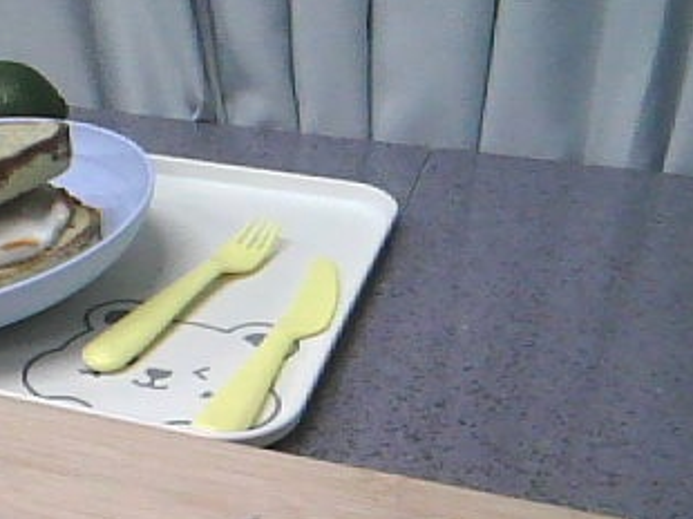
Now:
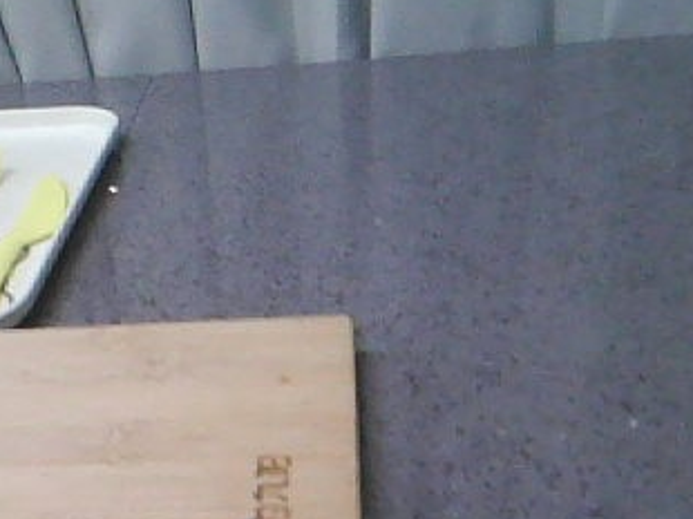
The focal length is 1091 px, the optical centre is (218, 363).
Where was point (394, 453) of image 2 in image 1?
out of view
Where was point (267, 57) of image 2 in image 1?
[552, 149]
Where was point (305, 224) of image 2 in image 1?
[579, 375]
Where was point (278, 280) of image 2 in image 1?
[547, 441]
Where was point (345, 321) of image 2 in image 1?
out of view
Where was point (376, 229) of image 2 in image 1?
[655, 398]
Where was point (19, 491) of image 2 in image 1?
out of view
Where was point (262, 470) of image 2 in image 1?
out of view
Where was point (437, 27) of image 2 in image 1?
out of view
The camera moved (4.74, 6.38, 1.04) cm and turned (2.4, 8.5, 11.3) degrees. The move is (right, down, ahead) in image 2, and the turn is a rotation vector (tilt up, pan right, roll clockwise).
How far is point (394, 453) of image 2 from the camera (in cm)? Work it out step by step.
In image 1: out of view, so can't triangulate
Depth by eye ≈ 33.7 cm
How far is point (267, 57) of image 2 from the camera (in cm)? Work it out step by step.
In image 1: (552, 149)
Lens distortion: small
Without the rotation = (552, 149) rotated by (-2.4, -8.5, -11.3) degrees = (339, 158)
Shift in y = 158 - 57 = 101 px
Pixels from centre = 158 - 363 = -205 px
Depth = (focal length * move down - pixels from centre * move ahead) / shift = (1091 * 6.38 - (-205) * 1.04) / 101 = (6960.58 - (-213.2)) / 101 = 7173.78 / 101 = 71.0 cm
